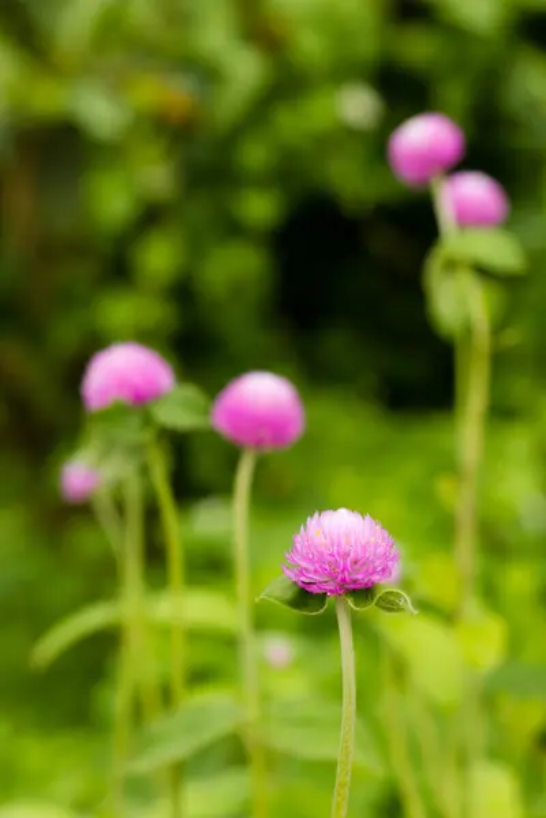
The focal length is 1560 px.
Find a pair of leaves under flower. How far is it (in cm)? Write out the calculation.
Pixel: (320, 600)
Opposite edges: (260, 595), (412, 606)
Size in the image = √((412 − 260)² + (606 − 595)²) = 152 px
Actual size ≈ 3.0 cm
Depth = focal length × actual size ÷ size in the image = 1560 × 3.0 ÷ 152 = 30.8 cm
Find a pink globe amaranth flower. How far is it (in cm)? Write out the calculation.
Pixel: (340, 554)
Opposite edges: (285, 559), (395, 548)
Size in the image = √((395 − 285)² + (559 − 548)²) = 111 px
Actual size ≈ 2.1 cm
Depth = focal length × actual size ÷ size in the image = 1560 × 2.1 ÷ 111 = 29.5 cm
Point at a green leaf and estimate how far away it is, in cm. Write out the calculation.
Pixel: (156, 612)
Opposite edges: (38, 640), (230, 601)
Size in the image = √((230 − 38)² + (640 − 601)²) = 196 px
Actual size ≈ 5.7 cm
Depth = focal length × actual size ÷ size in the image = 1560 × 5.7 ÷ 196 = 45.4 cm
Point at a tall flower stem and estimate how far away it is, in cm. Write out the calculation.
Pixel: (468, 408)
Opposite edges: (440, 179), (464, 612)
Size in the image = √((464 − 440)² + (612 − 179)²) = 434 px
Actual size ≈ 13.6 cm
Depth = focal length × actual size ÷ size in the image = 1560 × 13.6 ÷ 434 = 48.9 cm
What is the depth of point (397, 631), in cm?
43.6
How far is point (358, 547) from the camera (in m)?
0.294
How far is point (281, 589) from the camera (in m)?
0.311
